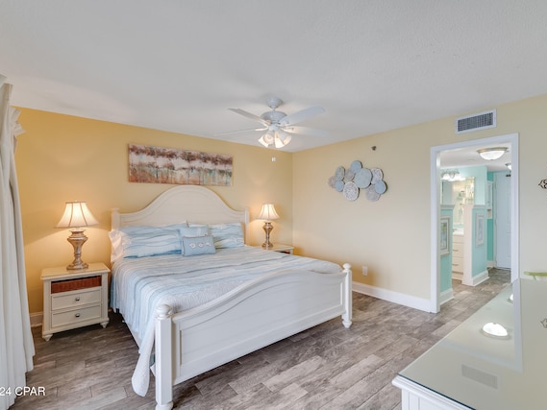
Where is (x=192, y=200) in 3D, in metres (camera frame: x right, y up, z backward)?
(-1.19, 0.07, -4.10)

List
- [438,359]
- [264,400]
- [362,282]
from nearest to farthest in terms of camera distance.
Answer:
[438,359] < [264,400] < [362,282]

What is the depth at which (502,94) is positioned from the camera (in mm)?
2546

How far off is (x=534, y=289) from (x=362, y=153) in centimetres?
282

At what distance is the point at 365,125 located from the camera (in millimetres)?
3585

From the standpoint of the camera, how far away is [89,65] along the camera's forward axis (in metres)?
2.17

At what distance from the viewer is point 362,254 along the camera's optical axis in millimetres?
4180

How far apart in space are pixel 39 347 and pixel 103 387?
1.10 m

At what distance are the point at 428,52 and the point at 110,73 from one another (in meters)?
2.46

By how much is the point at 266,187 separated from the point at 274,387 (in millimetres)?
3423

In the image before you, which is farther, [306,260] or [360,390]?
[306,260]

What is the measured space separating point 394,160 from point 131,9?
11.0ft

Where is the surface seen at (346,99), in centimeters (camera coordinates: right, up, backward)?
(74, 107, -272)

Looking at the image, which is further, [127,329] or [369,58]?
[127,329]

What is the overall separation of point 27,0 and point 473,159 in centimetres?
585

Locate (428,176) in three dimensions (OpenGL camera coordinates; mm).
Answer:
(1962, 366, -3369)

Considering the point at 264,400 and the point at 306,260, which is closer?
the point at 264,400

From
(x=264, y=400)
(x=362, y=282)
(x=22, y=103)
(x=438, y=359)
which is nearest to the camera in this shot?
(x=438, y=359)

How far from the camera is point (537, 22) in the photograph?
155 centimetres

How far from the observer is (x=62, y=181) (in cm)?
326

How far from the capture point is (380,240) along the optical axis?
12.9ft

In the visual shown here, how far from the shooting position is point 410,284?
3.57 metres

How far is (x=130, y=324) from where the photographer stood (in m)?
2.54
